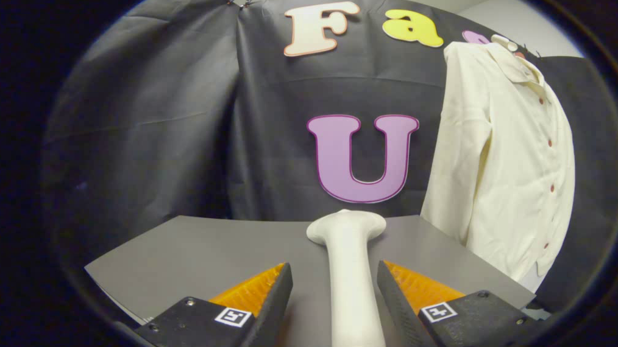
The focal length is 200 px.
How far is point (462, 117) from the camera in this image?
0.20 m

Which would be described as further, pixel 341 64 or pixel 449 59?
pixel 341 64

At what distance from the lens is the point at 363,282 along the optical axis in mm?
128

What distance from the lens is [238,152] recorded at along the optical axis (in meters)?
0.53

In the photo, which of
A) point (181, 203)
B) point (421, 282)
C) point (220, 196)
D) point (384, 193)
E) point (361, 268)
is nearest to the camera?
point (421, 282)

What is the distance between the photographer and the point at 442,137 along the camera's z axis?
260 mm

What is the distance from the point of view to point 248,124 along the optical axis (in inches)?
21.70

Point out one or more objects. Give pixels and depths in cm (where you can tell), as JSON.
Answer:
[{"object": "cream button-up shirt", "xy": [503, 156], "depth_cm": 17.2}, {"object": "white garment steamer", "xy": [351, 284], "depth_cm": 12.6}, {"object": "grey table", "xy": [186, 260], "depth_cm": 20.0}, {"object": "black cloth wall", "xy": [156, 126]}]

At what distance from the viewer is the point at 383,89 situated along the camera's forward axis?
20.02 inches

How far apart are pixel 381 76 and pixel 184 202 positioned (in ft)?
2.14

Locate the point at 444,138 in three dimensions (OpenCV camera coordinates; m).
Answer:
(0.205, -0.066, 0.251)

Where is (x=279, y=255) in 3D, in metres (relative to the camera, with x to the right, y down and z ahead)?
(-0.040, 0.116, 0.227)

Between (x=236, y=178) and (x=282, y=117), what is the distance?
243 mm

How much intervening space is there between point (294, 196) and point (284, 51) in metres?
0.55

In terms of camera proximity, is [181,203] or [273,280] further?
[181,203]

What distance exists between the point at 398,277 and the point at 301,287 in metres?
0.10

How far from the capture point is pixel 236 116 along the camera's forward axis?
1.715ft

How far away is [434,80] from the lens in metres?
0.48
